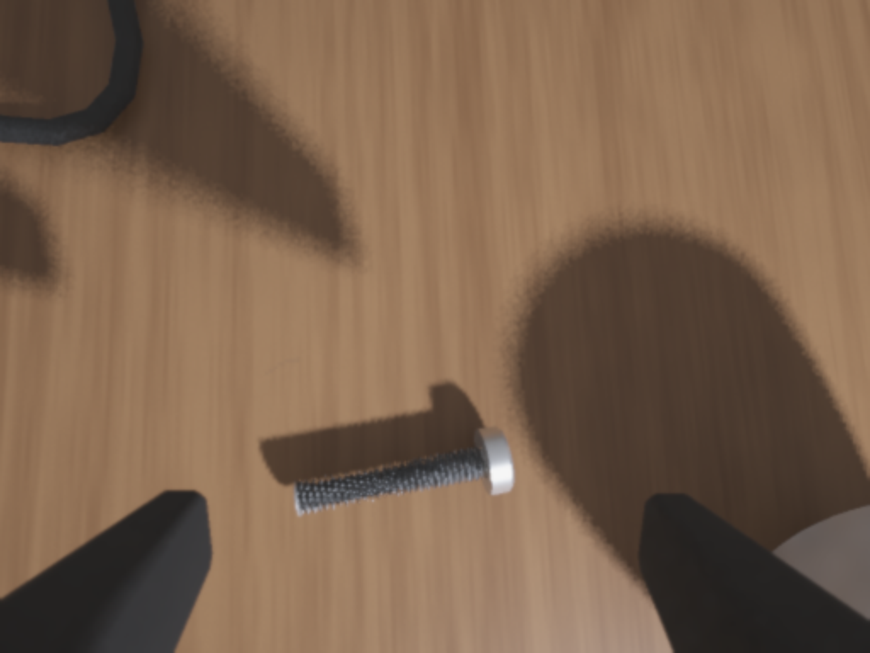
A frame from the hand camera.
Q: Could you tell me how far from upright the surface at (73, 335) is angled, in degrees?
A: 90 deg
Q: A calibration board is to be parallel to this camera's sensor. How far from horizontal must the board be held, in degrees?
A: 12 deg
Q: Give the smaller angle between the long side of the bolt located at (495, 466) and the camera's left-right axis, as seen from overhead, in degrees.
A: 10 deg
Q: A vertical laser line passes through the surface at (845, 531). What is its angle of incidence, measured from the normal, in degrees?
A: 79 deg
